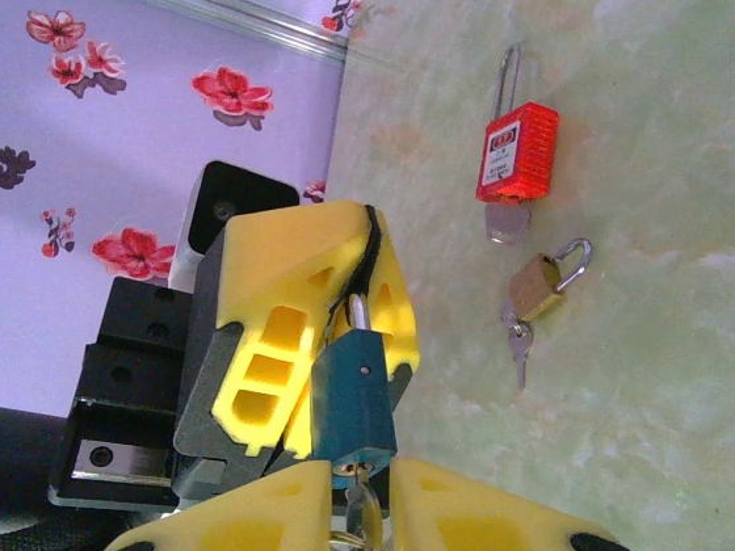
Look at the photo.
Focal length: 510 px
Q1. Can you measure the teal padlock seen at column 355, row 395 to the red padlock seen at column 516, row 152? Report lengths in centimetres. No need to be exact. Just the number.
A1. 21

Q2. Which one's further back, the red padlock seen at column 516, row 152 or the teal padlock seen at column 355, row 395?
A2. red padlock

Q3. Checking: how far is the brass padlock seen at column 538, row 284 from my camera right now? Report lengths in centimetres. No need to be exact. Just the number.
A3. 25

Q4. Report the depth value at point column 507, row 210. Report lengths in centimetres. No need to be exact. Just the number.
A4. 28

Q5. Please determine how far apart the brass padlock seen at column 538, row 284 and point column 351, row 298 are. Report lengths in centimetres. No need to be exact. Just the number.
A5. 16

